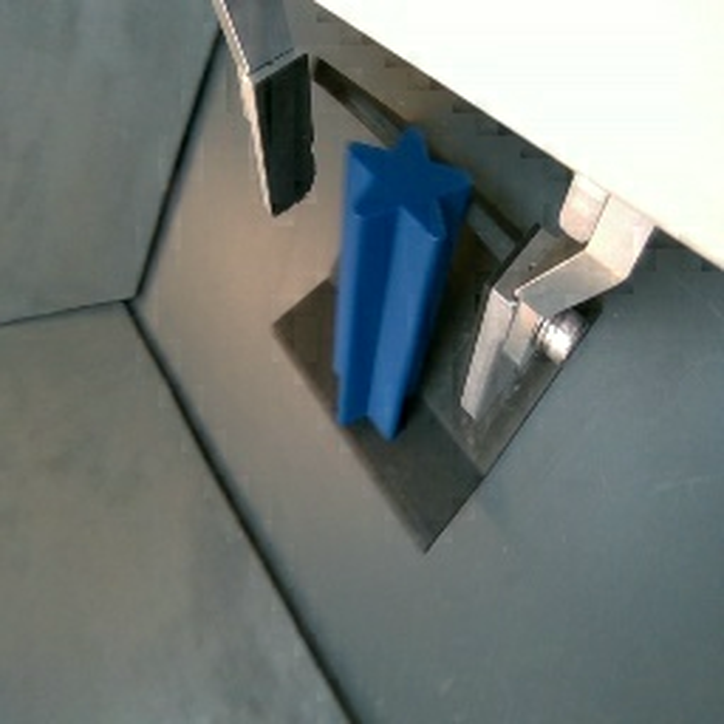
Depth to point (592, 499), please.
~19.3 centimeters.
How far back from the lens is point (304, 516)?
~28.8 centimeters.
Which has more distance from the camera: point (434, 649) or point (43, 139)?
Point (43, 139).
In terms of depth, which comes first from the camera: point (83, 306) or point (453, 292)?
Point (453, 292).
